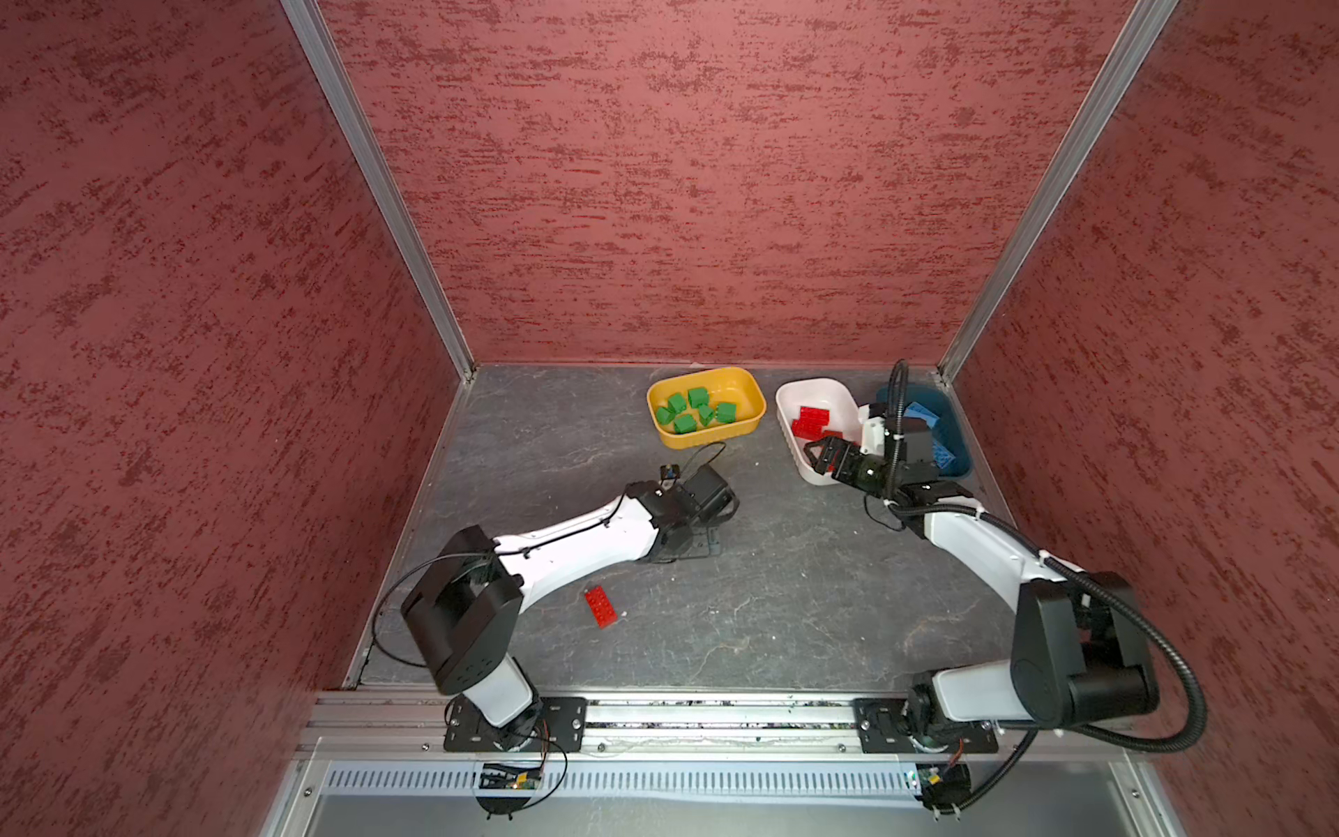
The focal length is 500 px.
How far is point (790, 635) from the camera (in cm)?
84.9
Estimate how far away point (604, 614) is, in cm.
85.1
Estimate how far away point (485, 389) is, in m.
1.199
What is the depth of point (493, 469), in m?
1.060
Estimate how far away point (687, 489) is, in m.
0.670
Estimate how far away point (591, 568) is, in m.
0.545
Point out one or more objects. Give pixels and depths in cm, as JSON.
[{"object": "red lego brick long", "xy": [604, 612], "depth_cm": 85.3}]
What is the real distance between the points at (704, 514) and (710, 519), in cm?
1.5
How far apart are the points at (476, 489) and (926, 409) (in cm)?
97.9
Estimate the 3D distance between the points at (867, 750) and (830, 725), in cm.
5.9
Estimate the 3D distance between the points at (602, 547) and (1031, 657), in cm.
42.0
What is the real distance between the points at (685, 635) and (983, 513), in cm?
50.3
